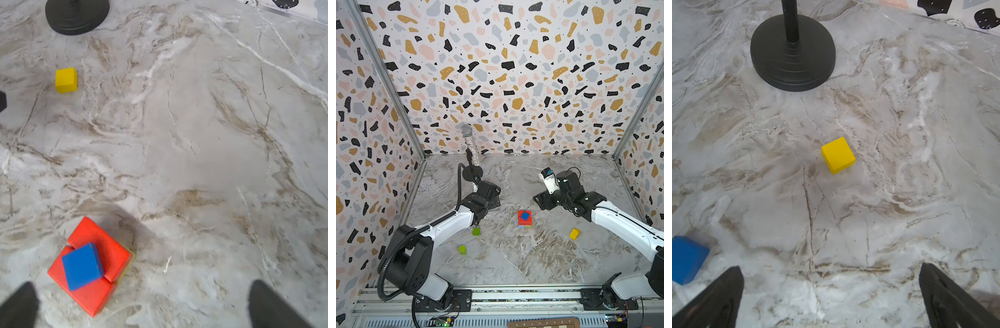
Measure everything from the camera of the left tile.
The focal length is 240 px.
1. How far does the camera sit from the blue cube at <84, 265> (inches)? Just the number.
8.2
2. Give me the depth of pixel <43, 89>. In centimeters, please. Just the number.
35.4
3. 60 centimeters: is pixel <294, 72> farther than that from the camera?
Nope
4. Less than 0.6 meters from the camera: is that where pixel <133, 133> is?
Yep
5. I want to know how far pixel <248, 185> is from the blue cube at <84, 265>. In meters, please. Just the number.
0.202
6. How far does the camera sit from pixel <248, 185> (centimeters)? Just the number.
29.5
